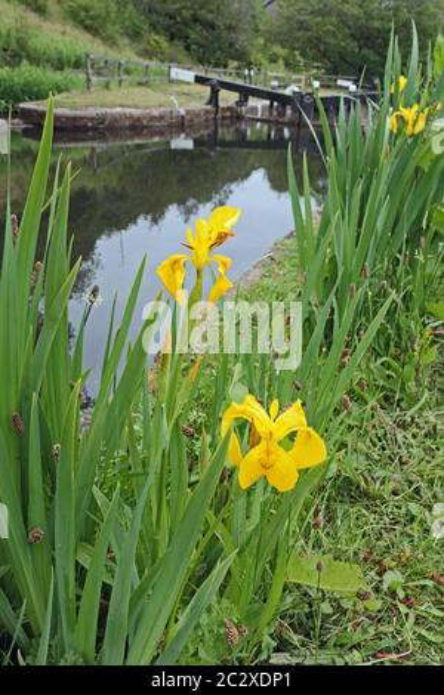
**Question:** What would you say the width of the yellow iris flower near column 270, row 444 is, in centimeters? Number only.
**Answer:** 8.9

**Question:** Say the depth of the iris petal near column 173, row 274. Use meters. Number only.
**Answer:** 0.953

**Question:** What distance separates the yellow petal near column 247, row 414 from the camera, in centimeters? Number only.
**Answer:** 89.4

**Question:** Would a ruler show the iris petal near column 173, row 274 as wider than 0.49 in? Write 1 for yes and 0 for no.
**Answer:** 1

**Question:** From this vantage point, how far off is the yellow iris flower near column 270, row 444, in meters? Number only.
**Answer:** 0.892

